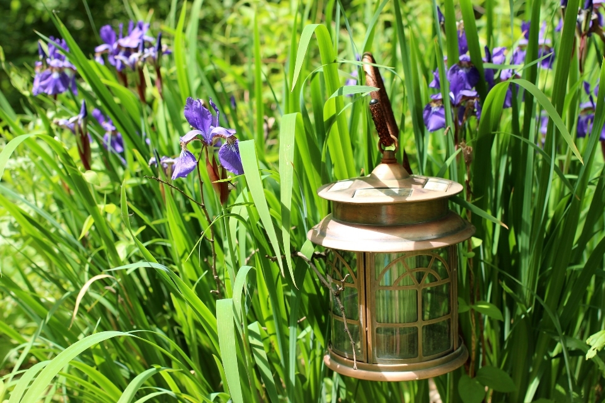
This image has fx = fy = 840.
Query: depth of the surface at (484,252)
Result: 89.1 centimeters.
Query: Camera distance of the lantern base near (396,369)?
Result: It's about 76.7 centimeters away.
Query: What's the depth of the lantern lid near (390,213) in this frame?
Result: It's 74.4 centimeters away.
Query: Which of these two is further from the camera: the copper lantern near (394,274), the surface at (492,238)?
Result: It would be the surface at (492,238).
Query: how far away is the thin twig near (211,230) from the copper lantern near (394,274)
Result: Roughly 17.0 centimeters.
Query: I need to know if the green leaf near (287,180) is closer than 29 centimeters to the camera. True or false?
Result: false
